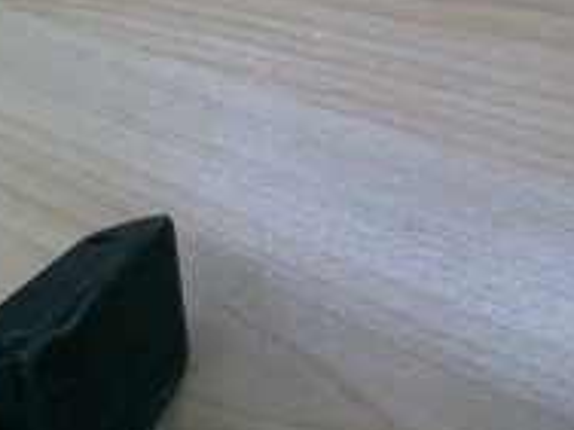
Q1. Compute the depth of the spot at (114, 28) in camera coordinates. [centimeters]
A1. 13.8

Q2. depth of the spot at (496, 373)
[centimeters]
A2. 9.5

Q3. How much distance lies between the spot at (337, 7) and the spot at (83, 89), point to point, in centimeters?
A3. 5.0

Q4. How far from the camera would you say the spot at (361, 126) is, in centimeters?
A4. 11.9

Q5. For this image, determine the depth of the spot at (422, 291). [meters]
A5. 0.103

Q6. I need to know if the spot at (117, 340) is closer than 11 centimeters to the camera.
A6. Yes

